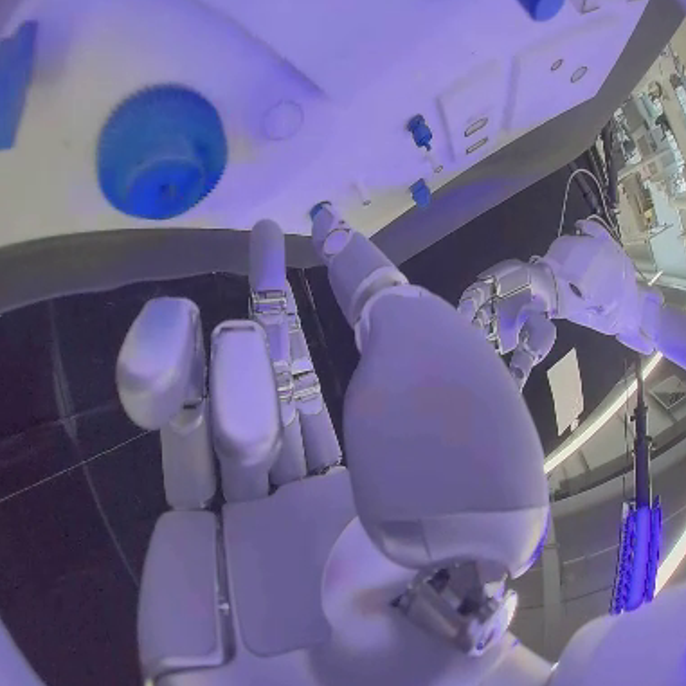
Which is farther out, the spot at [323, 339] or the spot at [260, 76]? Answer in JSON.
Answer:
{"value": "spot at [323, 339]"}
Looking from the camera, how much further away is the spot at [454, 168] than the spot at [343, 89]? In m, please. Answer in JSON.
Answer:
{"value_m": 0.155}
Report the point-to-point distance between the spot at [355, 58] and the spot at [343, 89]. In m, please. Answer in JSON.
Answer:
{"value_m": 0.017}
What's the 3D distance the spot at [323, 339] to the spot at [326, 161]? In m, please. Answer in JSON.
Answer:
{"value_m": 0.938}
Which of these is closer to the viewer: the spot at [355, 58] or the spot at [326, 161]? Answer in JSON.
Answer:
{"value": "spot at [355, 58]"}
